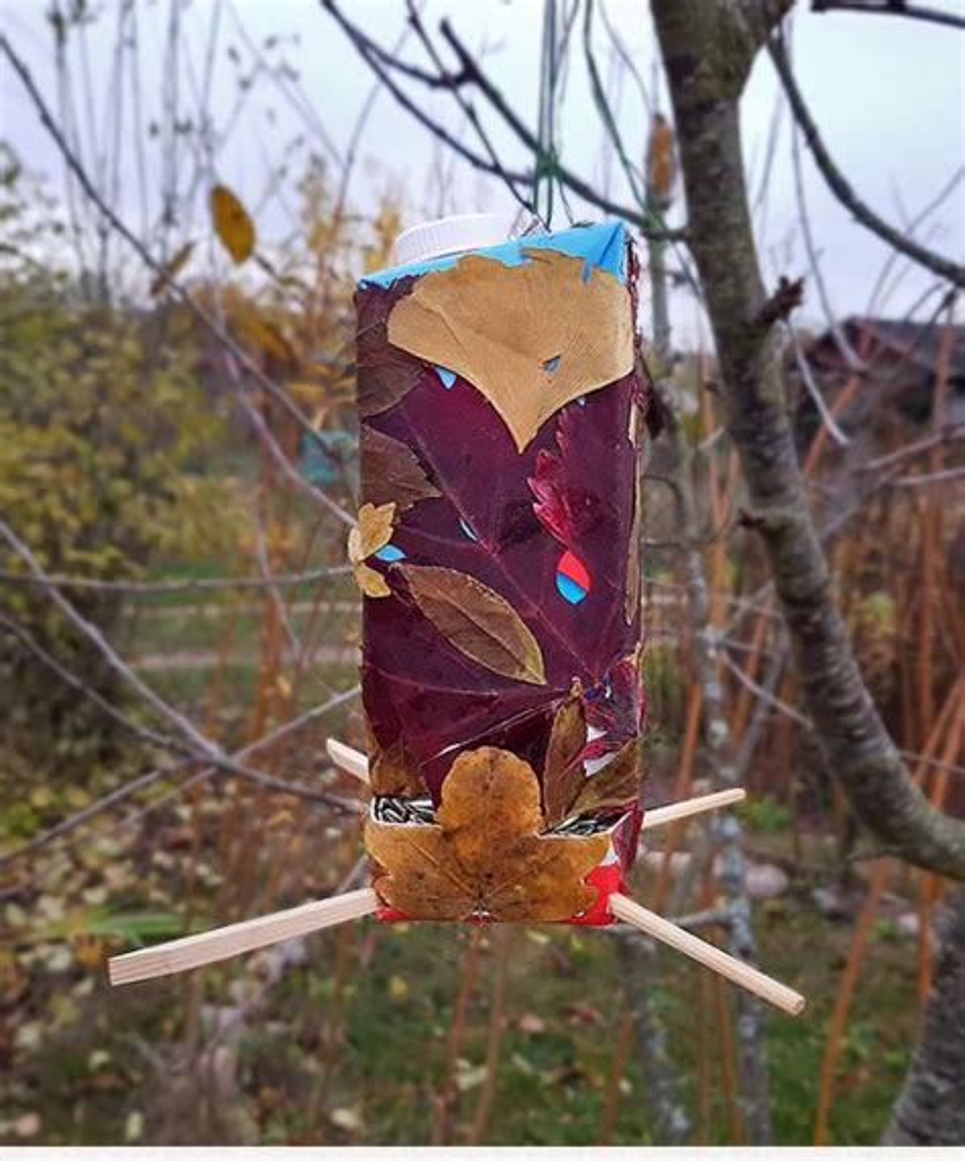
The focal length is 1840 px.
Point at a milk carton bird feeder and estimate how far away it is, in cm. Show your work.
Pixel: (495, 595)
Opposite edges: (483, 919), (501, 223)
Apparent size = sqrt((501 - 483)^2 + (919 - 223)^2) = 696 px
Actual size ≈ 19.5 cm
Depth = focal length * actual size / apparent size = 1840 * 19.5 / 696 = 51.6 cm
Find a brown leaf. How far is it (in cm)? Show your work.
Pixel: (522, 330)
Opposite edges: (389, 316), (632, 345)
Apparent size = sqrt((632 - 389)^2 + (345 - 316)^2) = 245 px
Actual size ≈ 6.8 cm
Depth = focal length * actual size / apparent size = 1840 * 6.8 / 245 = 51.1 cm
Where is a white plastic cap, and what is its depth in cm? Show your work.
Pixel: (450, 237)
Opposite edges: (395, 249), (512, 223)
Apparent size = sqrt((512 - 395)^2 + (249 - 223)^2) = 120 px
Actual size ≈ 3.4 cm
Depth = focal length * actual size / apparent size = 1840 * 3.4 / 120 = 52.1 cm
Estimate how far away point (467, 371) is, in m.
0.517
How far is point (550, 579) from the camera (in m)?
0.518
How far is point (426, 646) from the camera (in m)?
0.521
